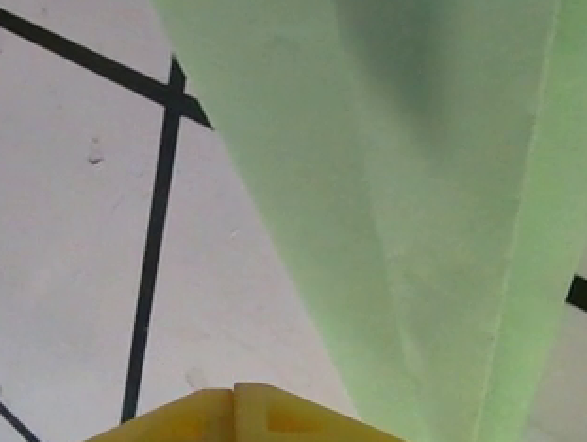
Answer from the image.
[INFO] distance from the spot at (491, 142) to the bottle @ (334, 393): not in view
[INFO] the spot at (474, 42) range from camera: 0.089 metres
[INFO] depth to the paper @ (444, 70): 0.093 metres
